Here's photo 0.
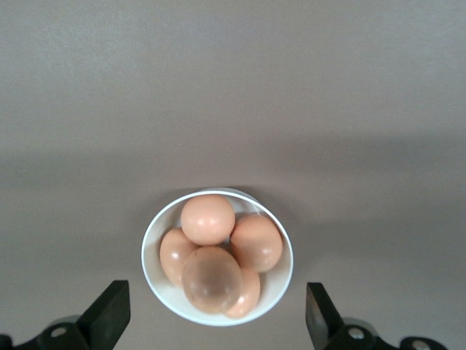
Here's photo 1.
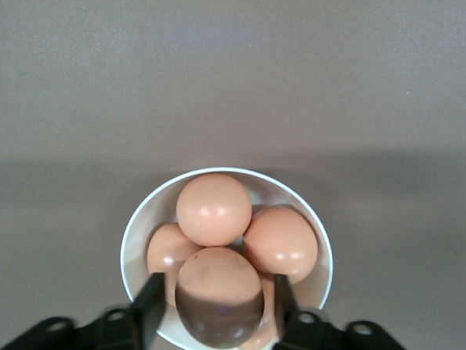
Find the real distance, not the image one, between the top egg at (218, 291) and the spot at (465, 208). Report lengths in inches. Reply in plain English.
From the top egg at (218, 291) to the spot at (465, 208) it is 7.0 in.
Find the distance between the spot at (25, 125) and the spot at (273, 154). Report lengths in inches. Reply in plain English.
distance from the spot at (25, 125) to the spot at (273, 154) is roughly 6.5 in
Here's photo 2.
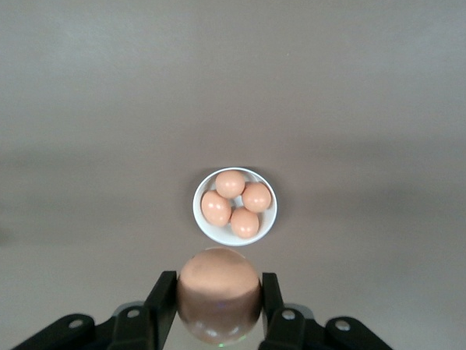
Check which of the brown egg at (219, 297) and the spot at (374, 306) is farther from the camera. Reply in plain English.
Of the brown egg at (219, 297) and the spot at (374, 306), the one with the larger depth is the spot at (374, 306).
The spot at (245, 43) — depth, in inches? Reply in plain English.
Along the camera's viewing axis, the spot at (245, 43) is 16.1 in out.
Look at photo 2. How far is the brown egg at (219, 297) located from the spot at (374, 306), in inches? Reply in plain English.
The Euclidean distance from the brown egg at (219, 297) to the spot at (374, 306) measures 19.5 in.
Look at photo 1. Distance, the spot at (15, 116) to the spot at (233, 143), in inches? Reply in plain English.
In the real scene, the spot at (15, 116) and the spot at (233, 143) are separated by 5.7 in, point to point.
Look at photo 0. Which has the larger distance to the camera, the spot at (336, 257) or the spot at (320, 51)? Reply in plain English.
Of the spot at (336, 257) and the spot at (320, 51), the more remote from the camera is the spot at (336, 257).
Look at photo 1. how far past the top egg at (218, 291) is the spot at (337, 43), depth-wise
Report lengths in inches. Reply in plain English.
The depth gap between the top egg at (218, 291) and the farther spot at (337, 43) is 1.7 in.
